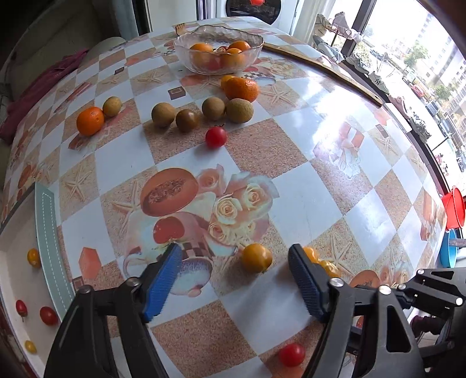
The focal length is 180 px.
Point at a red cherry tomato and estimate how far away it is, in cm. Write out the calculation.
Location: (215, 135)
Opposite edges: (205, 137), (227, 137)
Span in the image = 227 - 205 = 22 px
True span ≈ 2.0 cm
Distance = focal length * true span / span in the image = 180 * 2.0 / 22 = 16.4 cm
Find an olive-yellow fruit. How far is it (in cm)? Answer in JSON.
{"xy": [164, 113], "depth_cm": 15.2}
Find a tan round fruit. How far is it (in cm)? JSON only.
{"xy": [240, 110], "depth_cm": 15.7}
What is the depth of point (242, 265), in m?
0.130
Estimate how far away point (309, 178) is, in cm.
15.9
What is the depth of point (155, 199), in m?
0.143
